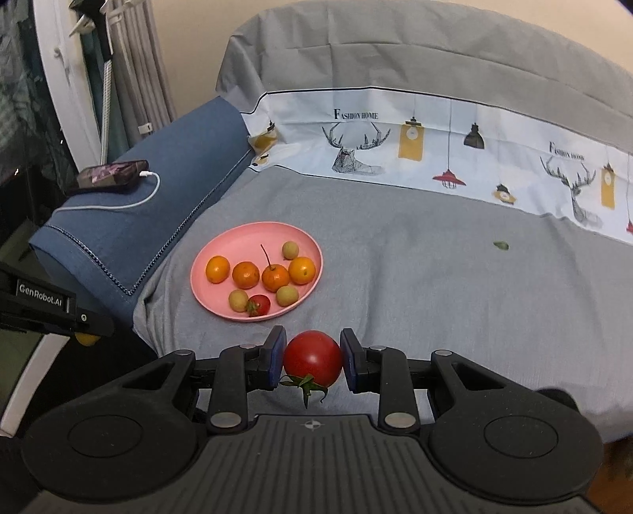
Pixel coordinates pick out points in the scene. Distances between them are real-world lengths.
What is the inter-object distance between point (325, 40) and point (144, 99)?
0.680 m

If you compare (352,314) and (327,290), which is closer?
(352,314)

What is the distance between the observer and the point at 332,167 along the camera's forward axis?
67.9 centimetres

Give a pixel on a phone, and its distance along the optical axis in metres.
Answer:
(112,174), 0.387 metres

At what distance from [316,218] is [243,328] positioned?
259mm

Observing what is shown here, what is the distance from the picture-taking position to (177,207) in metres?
0.480

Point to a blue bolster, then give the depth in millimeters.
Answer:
(158, 206), 428 millimeters

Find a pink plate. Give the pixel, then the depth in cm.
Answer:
(245,237), 49.6 cm

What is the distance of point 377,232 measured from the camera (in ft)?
1.670

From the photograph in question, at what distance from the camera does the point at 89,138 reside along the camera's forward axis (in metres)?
0.847

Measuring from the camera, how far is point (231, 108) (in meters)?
0.667

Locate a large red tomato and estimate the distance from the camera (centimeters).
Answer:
(313,358), 11.9 centimeters

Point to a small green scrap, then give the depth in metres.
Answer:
(501, 245), 0.460 metres

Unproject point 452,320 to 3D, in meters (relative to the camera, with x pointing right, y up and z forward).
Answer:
(0.186, -0.073, 0.363)

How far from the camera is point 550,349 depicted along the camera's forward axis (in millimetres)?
304

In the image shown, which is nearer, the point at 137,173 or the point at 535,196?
the point at 137,173

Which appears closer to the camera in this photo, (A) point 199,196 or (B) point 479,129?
(A) point 199,196

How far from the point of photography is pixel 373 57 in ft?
1.948

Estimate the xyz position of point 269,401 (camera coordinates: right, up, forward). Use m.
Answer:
(-0.051, -0.153, 0.306)

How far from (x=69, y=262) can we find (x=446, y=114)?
2.730 feet

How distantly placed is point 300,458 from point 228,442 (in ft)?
0.048

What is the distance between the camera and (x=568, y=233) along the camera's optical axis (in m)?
0.455

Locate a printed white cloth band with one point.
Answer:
(435, 150)
